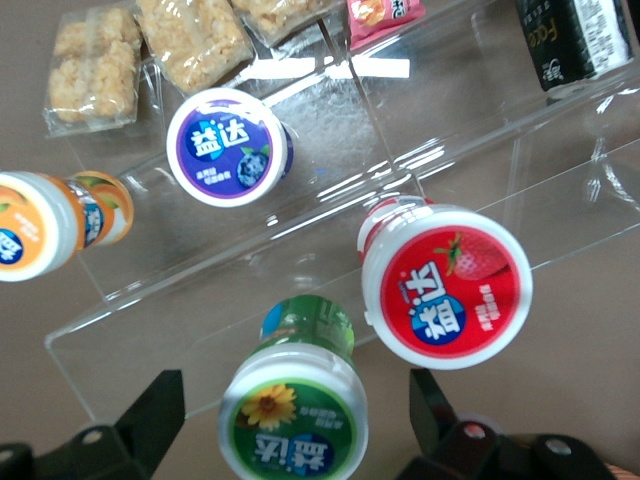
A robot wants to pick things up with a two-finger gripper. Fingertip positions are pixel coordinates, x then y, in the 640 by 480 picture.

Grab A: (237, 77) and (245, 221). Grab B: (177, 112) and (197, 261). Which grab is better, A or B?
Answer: A

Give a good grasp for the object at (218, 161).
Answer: [[232, 221], [248, 77]]

